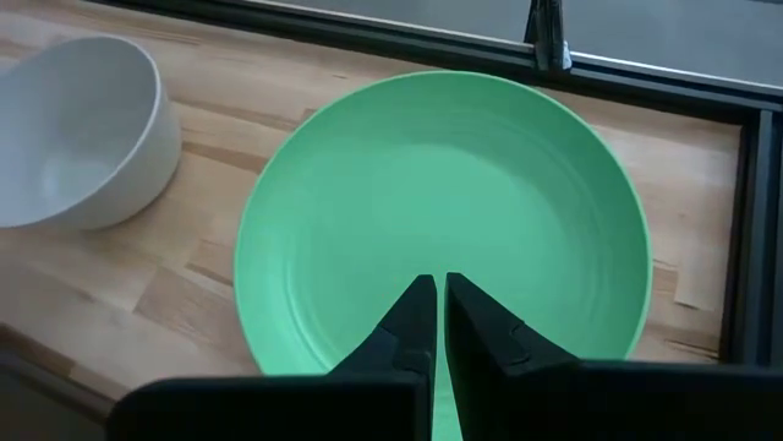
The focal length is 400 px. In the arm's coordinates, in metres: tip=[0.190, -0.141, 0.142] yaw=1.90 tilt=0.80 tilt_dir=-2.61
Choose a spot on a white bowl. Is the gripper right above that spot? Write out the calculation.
White bowl: at (91, 145)
Spot straight below the gripper: (464, 350)
Gap right in the image: about -0.329 m
Gap up in the image: about 0.183 m
Image right, in the arm's axes = (cos(yaw), sin(yaw)) = (cos(1.90), sin(1.90)) = (-0.323, 0.946)
Image up, in the arm's axes = (-sin(yaw), cos(yaw)) = (-0.946, -0.323)
Move = gap right * image right + gap up * image up = -0.329 * (-0.323, 0.946) + 0.183 * (-0.946, -0.323) = (-0.067, -0.370) m
Target = tip + move = (0.190, -0.141) + (-0.067, -0.370) = (0.123, -0.511) m
Distance to move = sqrt((-0.067)^2 + (-0.370)^2) = 0.376 m
Lined up (within 0.02 m)? 0.376 >= 0.02, so no
